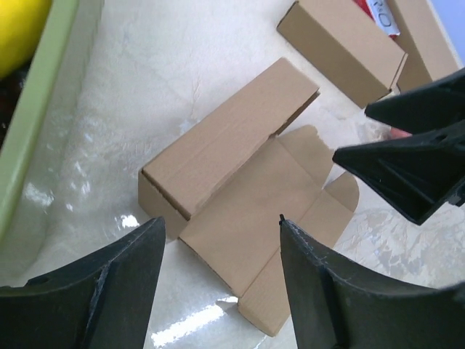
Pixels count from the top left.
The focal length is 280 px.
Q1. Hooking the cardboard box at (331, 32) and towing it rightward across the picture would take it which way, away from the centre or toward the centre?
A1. away from the centre

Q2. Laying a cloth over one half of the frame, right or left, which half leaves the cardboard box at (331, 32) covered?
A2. right

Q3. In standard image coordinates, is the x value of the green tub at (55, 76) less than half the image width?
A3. yes

